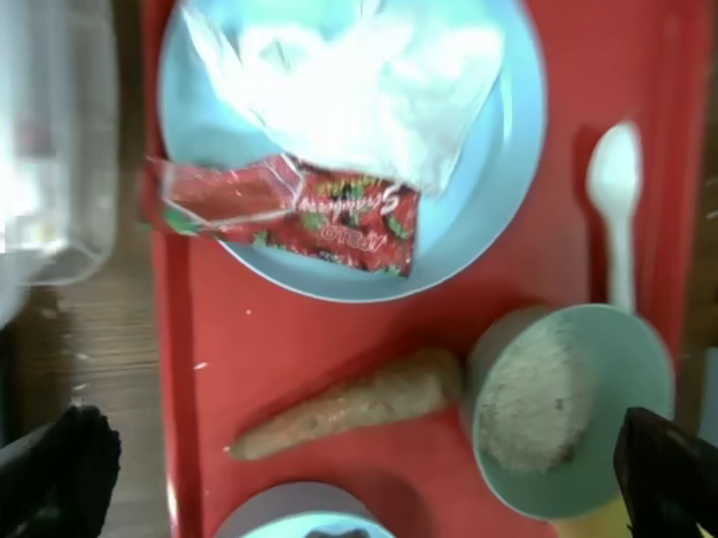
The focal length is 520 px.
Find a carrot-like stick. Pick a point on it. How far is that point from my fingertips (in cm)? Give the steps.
Where the fingertips would meet: pixel (360, 435), depth ≈ 9.5 cm
Carrot-like stick: pixel (350, 409), depth ≈ 26.1 cm
Forward = object depth − fingertip depth = 26.1 − 9.5 = 16.6 cm
Right of the fingertips ≈ -0.7 cm
Down from the fingertips ≈ 4.6 cm
Straight-line distance = √(forward² + right² + down²) = √(16.6² + (-0.7)² + 4.6²) = 17.2 cm
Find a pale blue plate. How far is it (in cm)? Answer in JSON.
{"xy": [495, 168], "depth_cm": 27.8}
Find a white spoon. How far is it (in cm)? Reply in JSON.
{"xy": [615, 200], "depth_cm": 29.8}
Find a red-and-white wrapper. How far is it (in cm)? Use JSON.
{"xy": [301, 213], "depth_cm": 24.7}
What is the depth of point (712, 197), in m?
0.324
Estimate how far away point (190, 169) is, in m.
0.226
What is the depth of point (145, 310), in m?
0.255
